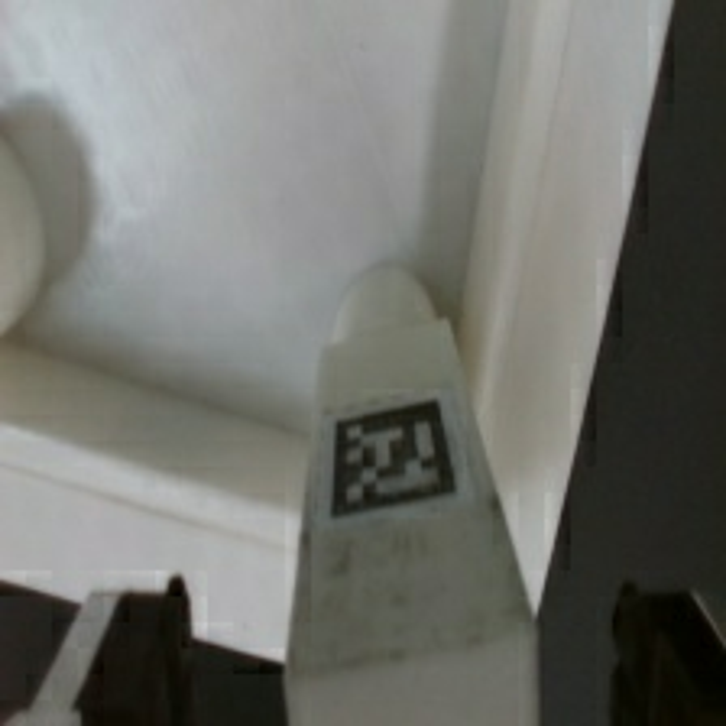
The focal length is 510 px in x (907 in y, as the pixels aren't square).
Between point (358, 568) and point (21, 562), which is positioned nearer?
point (358, 568)

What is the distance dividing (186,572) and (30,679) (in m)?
0.085

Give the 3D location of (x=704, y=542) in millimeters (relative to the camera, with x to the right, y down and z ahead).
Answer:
(111, 34, 169)

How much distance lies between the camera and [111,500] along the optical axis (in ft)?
0.439

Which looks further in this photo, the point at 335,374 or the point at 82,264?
the point at 82,264

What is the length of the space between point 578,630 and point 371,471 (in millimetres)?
121

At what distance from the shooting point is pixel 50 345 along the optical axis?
0.150m

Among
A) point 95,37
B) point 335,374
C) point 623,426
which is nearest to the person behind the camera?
point 335,374

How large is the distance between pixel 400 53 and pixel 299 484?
70 millimetres

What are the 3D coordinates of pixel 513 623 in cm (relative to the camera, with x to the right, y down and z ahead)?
(1.8, 1.9, 6.4)

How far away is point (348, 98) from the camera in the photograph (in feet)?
0.447

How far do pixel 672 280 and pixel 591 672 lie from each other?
81mm

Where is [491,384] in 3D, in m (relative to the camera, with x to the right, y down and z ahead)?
(0.030, 0.004, 0.125)

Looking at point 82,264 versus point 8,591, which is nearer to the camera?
point 82,264

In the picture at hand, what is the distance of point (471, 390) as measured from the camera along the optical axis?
127 mm

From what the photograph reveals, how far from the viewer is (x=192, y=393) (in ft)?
0.504

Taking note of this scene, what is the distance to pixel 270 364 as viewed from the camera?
15.2 centimetres

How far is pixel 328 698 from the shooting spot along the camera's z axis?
64 mm

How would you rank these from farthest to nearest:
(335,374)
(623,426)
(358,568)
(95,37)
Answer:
(623,426) > (95,37) > (335,374) > (358,568)

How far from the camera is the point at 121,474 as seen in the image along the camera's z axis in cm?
13.3

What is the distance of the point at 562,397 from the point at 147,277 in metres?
0.114

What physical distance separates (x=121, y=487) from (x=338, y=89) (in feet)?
0.268

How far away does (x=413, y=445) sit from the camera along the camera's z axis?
0.090 metres
